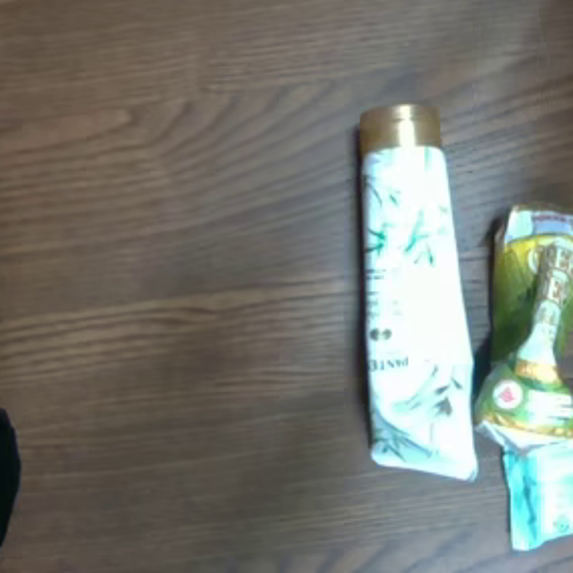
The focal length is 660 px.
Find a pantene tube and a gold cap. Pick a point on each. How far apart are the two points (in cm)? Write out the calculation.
Pantene tube: at (417, 328), depth ≈ 35.9 cm
Gold cap: at (395, 127), depth ≈ 37.6 cm
Offset in the image plane ≈ 11.3 cm
Depth offset = 37.6 − 35.9 = 1.7 cm
Distance = √(offset in the image plane² + depth offset²) = √(11.3² + 1.7²) = 11.4 cm
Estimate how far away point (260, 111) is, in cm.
42.0
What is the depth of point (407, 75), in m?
0.42
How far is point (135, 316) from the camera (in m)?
0.40
